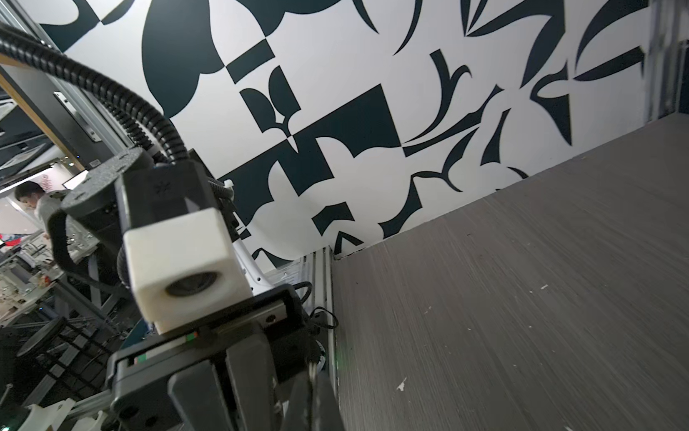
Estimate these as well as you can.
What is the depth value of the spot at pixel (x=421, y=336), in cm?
45.4
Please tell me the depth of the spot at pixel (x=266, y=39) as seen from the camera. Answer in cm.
53.0
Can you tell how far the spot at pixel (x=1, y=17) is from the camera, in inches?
17.7
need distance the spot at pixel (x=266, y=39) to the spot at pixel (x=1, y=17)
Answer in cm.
47.7
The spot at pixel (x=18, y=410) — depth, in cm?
57.8
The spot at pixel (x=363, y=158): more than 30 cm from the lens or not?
yes
